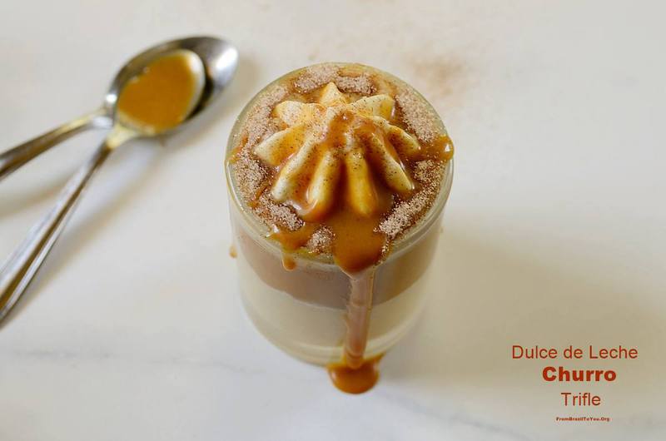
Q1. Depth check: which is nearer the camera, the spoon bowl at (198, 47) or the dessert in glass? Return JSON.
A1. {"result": "dessert in glass"}

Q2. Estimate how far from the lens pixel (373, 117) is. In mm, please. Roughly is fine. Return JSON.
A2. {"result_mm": 373}

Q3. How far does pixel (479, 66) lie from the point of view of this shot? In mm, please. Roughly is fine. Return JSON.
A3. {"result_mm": 497}

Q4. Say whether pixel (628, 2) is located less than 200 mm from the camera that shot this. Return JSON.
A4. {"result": false}

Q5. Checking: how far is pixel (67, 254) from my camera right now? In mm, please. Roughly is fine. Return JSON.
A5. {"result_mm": 442}

